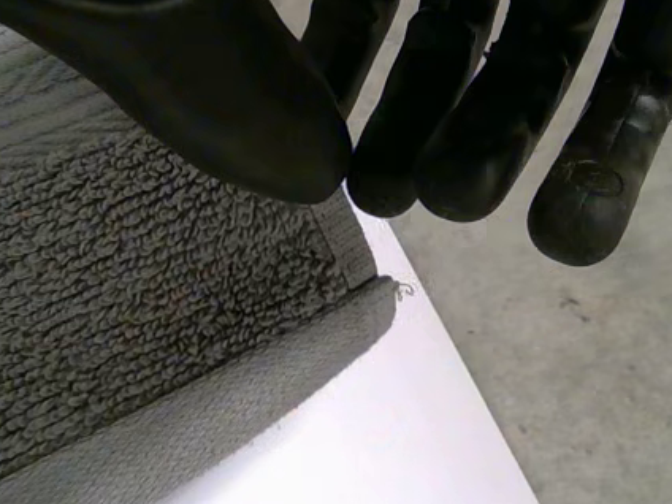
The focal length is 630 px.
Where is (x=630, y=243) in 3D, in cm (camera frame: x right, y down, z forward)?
(23.6, -0.7, 48.6)

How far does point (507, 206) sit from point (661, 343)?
6.55 inches

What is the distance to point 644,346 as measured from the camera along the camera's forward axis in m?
0.490

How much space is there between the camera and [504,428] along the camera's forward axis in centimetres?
54.2

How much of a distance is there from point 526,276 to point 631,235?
9.0 cm

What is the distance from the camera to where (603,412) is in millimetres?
507

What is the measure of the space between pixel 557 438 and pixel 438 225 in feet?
0.694

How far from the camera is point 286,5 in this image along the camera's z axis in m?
0.583

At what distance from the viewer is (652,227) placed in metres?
0.479

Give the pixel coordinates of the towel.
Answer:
(68,305)

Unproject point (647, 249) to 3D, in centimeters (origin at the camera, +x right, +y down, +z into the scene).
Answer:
(24.9, -0.2, 48.2)

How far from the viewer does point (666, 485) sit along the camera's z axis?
49.2cm

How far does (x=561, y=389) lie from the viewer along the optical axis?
1.703ft

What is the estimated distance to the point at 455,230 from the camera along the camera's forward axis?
54.1 centimetres

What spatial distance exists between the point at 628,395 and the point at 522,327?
4.03 inches
